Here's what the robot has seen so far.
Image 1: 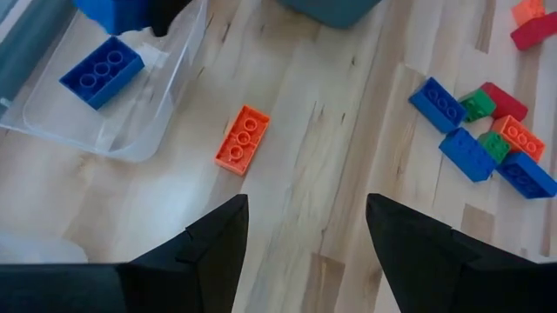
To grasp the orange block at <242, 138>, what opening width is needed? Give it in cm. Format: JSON {"result_cm": 3.1}
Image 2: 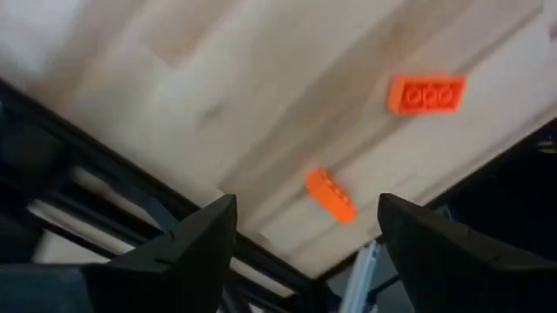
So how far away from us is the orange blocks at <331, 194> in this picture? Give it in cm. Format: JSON {"result_cm": 29.9}
